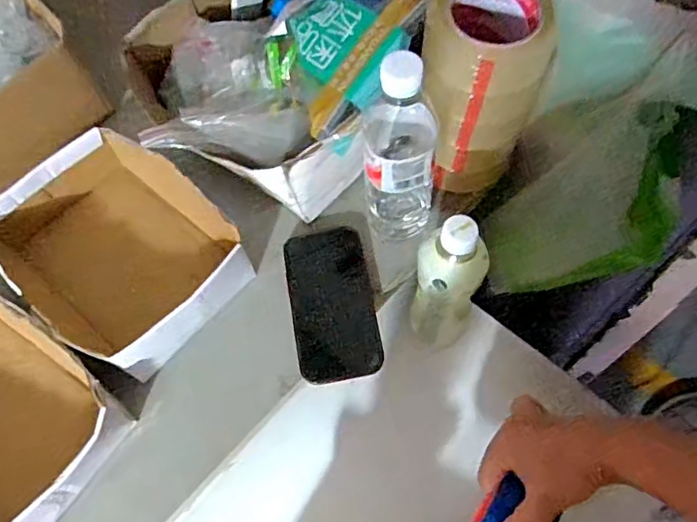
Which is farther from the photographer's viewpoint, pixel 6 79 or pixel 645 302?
pixel 645 302

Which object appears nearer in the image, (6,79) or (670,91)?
(670,91)

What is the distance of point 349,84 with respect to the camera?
484 millimetres

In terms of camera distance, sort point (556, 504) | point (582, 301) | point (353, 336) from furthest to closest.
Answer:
point (582, 301) > point (353, 336) > point (556, 504)

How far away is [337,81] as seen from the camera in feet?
1.603

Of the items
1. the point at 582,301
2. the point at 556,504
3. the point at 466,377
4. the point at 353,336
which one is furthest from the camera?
the point at 582,301

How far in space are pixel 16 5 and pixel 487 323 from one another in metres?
0.654

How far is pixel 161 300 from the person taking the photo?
609 millimetres

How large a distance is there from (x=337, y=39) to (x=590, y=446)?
40.0cm

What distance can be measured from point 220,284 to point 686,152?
1.437 feet

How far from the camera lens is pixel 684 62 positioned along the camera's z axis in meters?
0.401

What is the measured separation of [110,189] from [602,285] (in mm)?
619

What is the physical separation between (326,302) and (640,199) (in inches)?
13.16

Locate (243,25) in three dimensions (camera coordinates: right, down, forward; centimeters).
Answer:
(-13.0, -29.0, 69.3)

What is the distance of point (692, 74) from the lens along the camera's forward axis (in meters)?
0.402

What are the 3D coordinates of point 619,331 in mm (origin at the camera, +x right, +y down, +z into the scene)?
(369, 96, 746)

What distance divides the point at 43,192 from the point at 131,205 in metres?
0.091

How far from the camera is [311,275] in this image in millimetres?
589

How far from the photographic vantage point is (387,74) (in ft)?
1.382

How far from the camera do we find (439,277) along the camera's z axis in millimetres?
496

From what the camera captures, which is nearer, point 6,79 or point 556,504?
point 556,504

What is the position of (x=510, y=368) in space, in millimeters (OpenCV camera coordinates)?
(182, 121, 620)

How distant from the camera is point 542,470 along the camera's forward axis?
0.424m
